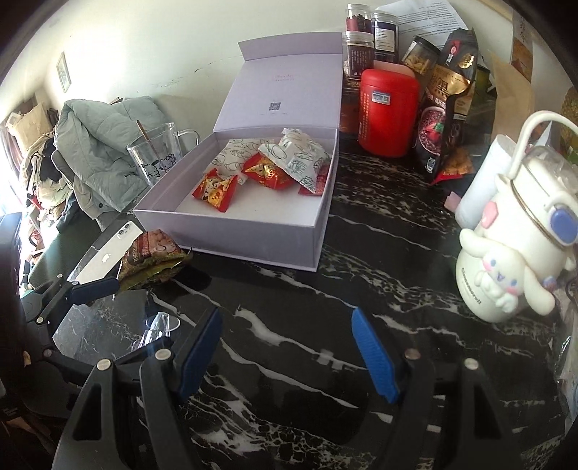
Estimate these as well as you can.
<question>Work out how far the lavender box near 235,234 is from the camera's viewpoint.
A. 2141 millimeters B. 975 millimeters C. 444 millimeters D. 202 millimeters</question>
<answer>D.</answer>
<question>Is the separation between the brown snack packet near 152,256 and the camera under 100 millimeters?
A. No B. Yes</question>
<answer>A.</answer>
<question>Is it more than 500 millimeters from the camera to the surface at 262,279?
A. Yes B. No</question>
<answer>B.</answer>
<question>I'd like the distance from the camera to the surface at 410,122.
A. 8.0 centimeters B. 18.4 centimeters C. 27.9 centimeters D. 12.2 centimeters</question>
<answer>C.</answer>
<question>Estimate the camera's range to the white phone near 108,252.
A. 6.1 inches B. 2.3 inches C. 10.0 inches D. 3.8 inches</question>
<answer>C.</answer>
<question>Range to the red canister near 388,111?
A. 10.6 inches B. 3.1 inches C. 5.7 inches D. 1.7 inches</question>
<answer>A.</answer>
